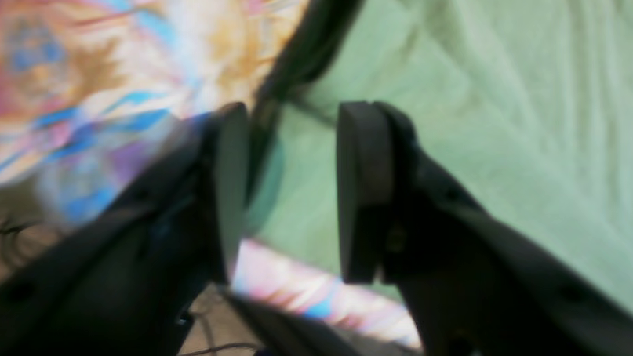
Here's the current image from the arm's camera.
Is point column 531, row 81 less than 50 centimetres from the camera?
yes
